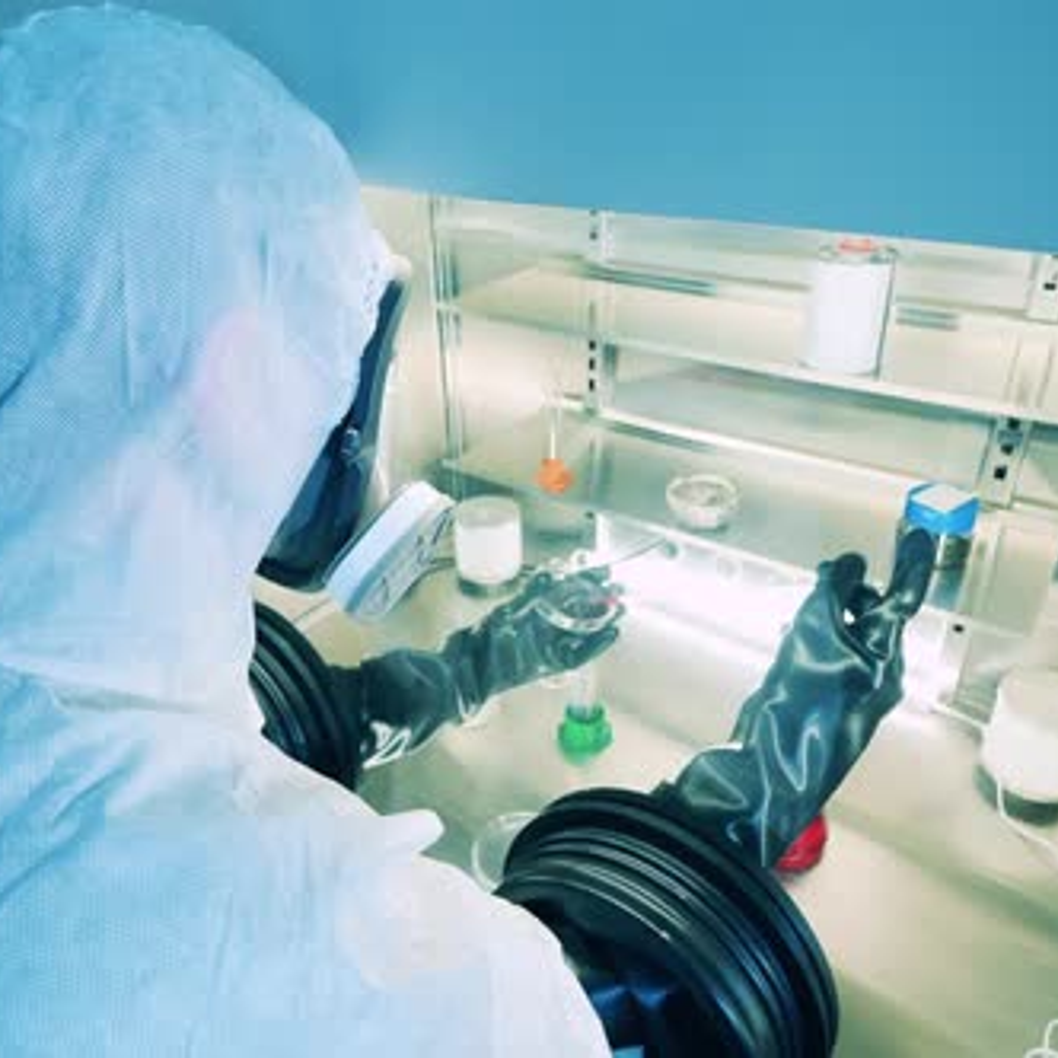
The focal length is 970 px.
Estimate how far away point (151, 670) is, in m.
0.583
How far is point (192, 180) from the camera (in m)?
0.537
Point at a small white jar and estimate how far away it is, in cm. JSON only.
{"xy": [1043, 734], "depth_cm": 99.6}
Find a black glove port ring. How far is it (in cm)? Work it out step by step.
Pixel: (301, 702)
Edge pixels: (256, 603), (348, 788)
Size in the image = √((348 − 256)² + (788 − 603)²) = 207 px
Actual size ≈ 20.6 cm
Depth = focal length × actual size / size in the image = 970 × 20.6 / 207 = 96.5 cm
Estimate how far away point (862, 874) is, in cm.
100.1
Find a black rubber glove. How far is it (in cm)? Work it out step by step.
Pixel: (811, 705)
Edge pixels: (728, 836), (925, 533)
Size in the image = √((925 − 728)² + (836 − 533)²) = 361 px
Actual size ≈ 31.9 cm
Depth = focal length × actual size / size in the image = 970 × 31.9 / 361 = 85.7 cm
